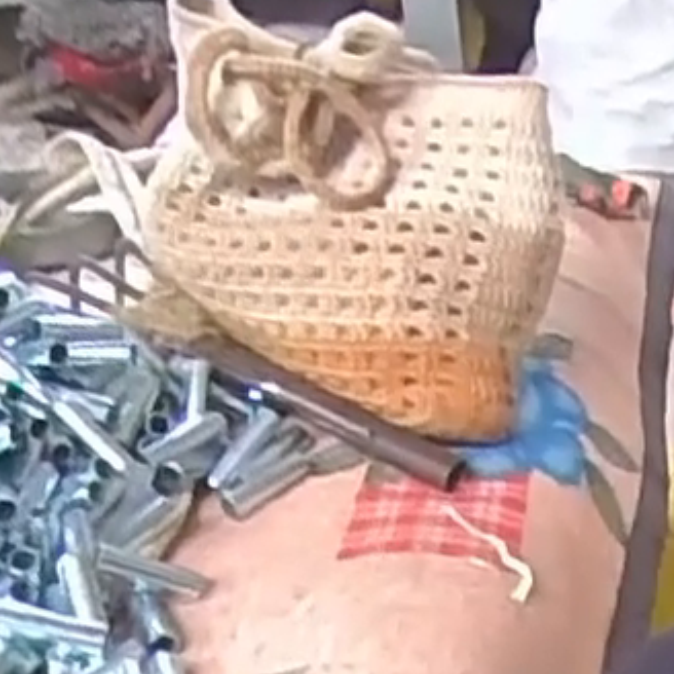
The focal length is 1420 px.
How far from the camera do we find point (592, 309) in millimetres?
774

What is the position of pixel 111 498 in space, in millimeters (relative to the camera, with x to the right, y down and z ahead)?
(-91, 66, 579)

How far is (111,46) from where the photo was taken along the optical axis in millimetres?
2458

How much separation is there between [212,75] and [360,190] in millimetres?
82

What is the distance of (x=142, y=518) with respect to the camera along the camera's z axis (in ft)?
1.885

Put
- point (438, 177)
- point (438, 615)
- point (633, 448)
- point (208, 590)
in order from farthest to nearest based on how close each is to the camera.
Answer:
point (633, 448) → point (438, 177) → point (208, 590) → point (438, 615)

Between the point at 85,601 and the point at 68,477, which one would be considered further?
the point at 68,477

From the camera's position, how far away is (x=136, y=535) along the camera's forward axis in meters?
0.565

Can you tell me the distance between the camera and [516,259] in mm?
616

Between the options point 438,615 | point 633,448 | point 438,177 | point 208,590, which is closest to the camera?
point 438,615

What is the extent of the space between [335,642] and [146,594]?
88mm

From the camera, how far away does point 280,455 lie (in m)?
0.629

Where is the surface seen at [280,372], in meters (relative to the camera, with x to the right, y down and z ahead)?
(-0.026, 0.017, 0.660)

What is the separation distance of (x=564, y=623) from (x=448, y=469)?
0.092 meters

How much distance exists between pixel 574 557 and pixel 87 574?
196mm

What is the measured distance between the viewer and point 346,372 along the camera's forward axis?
618mm

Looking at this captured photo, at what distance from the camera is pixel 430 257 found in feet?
1.979

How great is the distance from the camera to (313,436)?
0.632 m

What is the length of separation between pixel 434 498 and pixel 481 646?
0.328 ft

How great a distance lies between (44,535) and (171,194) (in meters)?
0.183

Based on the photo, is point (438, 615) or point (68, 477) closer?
point (438, 615)

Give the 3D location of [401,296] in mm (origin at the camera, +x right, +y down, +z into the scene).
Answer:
(28, -17, 600)
